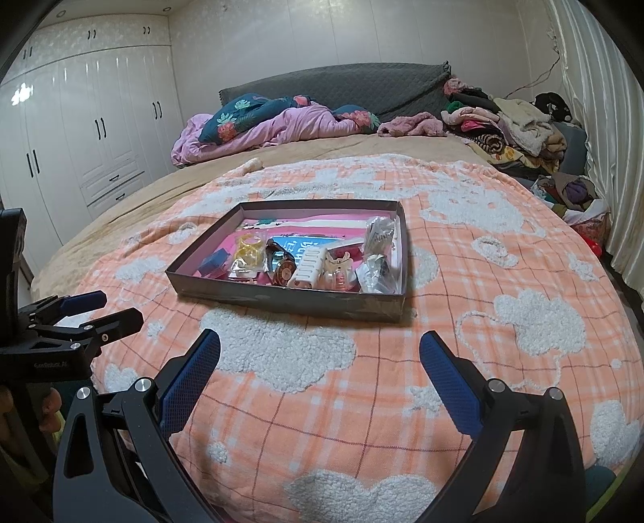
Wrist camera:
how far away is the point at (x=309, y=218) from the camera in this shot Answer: 43.8 centimeters.
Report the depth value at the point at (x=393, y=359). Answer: 20.5 centimeters.
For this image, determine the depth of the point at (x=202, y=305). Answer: 29.1 centimeters.
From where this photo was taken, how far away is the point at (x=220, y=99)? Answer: 198.7 centimeters.
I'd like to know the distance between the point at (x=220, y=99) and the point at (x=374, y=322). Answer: 271.5 centimeters.
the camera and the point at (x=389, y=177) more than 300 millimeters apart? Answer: Yes.
